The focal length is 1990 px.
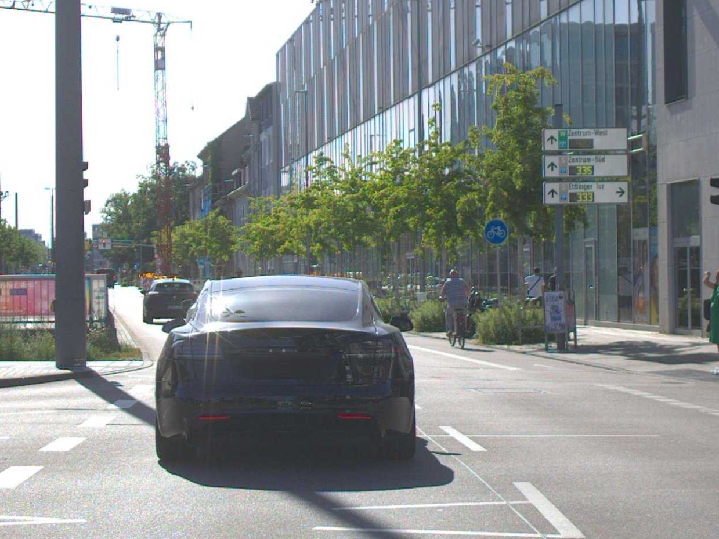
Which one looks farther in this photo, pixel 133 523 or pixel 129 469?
pixel 129 469

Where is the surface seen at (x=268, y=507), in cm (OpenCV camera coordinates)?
(-56, 146, 1225)

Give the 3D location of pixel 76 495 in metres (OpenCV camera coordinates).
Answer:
(-1.85, 1.48, 12.99)

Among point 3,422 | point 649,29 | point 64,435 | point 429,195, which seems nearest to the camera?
point 64,435

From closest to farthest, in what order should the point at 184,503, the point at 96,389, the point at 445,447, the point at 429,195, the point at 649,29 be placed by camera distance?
the point at 184,503 < the point at 445,447 < the point at 96,389 < the point at 649,29 < the point at 429,195

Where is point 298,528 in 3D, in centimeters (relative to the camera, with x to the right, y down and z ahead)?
(-35, 146, 1132)

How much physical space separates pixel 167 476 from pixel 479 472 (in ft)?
7.40

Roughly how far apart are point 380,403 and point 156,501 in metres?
2.07

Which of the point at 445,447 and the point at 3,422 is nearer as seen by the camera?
the point at 445,447

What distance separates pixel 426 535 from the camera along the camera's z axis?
11.0 metres

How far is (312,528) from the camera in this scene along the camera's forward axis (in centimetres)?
1134

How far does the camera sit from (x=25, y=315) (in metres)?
37.4

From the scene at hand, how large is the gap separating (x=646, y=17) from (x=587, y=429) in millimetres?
33495

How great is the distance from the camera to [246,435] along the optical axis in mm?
14205

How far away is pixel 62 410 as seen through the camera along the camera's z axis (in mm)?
21768

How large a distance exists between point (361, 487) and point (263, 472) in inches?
50.1

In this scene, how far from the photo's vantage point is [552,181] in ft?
153

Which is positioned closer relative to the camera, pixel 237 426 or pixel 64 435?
pixel 237 426

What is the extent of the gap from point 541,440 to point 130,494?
5.62m

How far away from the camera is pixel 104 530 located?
36.8ft

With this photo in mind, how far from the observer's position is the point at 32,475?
561 inches

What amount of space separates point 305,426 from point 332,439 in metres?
0.23

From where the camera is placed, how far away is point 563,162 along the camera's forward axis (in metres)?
42.3
